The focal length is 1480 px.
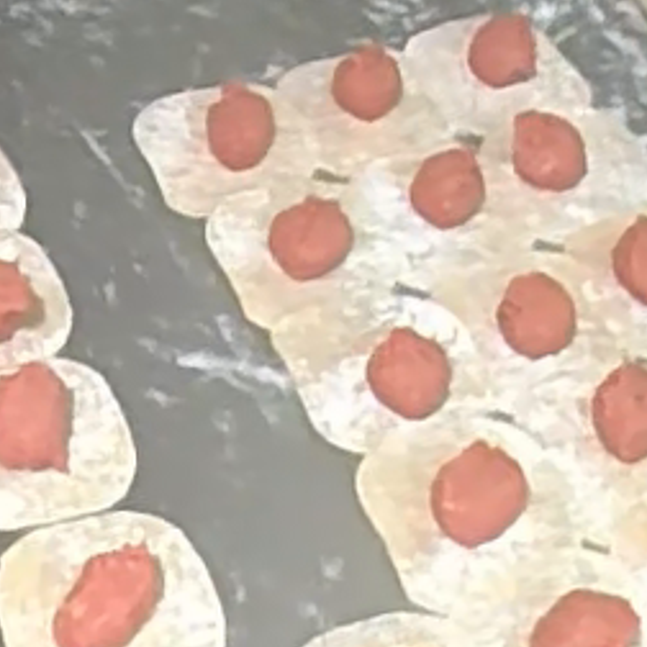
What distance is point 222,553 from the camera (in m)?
0.563

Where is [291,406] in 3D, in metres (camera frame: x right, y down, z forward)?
(-0.013, 0.034, 0.608)

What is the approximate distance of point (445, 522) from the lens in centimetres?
56.9

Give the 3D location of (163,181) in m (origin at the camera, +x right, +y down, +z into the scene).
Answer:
(-0.074, -0.066, 0.678)

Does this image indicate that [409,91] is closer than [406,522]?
No

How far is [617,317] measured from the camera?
656 millimetres

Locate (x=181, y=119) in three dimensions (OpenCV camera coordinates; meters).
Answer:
(-0.067, -0.097, 0.696)

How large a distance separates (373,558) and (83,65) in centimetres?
29.8

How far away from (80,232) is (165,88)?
10.1 centimetres

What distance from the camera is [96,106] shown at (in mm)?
699

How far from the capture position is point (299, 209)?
0.667 meters

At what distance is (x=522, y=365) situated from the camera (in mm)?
634

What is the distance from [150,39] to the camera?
0.743 meters

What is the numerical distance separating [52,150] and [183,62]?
85mm

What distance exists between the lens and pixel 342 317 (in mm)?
637

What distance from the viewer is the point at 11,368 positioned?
23.46 inches

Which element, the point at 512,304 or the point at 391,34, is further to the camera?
the point at 391,34

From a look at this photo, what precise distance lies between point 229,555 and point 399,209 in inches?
7.66

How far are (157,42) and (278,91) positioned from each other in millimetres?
71

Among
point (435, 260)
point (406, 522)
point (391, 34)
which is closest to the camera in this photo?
point (406, 522)

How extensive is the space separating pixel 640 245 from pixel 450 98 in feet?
0.388

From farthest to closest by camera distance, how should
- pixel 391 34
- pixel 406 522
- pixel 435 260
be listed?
pixel 391 34, pixel 435 260, pixel 406 522
